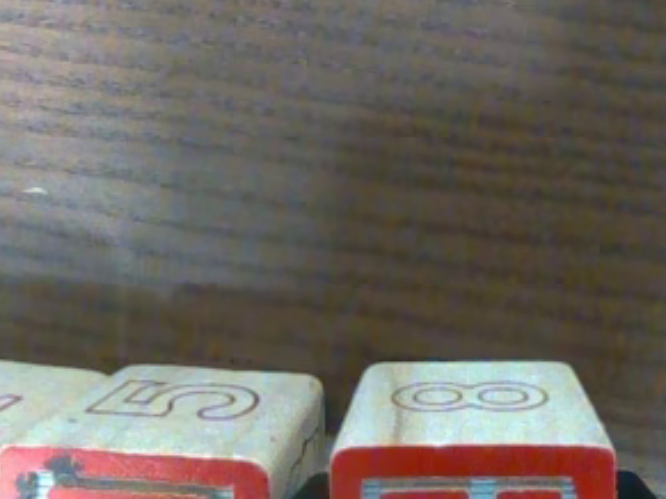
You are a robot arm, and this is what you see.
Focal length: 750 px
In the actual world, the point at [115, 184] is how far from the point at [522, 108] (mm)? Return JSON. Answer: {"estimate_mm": 58}
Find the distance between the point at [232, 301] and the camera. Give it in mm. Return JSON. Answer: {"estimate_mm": 111}
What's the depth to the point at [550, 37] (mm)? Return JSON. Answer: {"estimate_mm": 97}
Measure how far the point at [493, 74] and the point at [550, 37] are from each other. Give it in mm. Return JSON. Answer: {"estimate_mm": 9}
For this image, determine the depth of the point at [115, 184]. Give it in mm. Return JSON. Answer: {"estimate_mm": 112}
